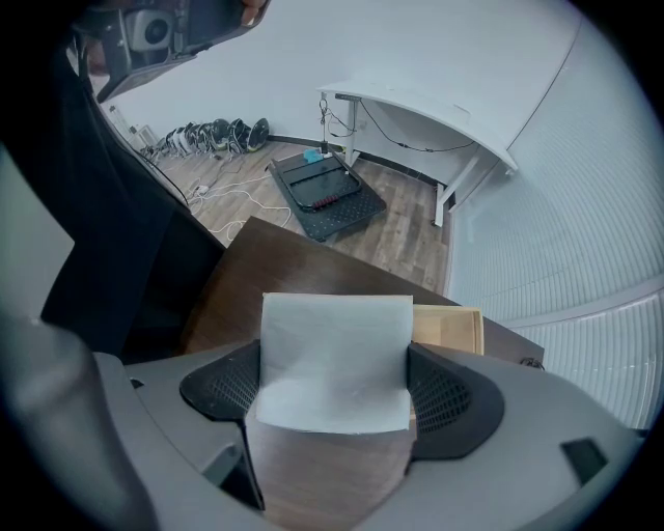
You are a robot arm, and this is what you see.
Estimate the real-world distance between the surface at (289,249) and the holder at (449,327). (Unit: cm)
26.7 centimetres
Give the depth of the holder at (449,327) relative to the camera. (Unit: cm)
18.3 centimetres
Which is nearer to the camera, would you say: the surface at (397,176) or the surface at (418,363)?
the surface at (418,363)
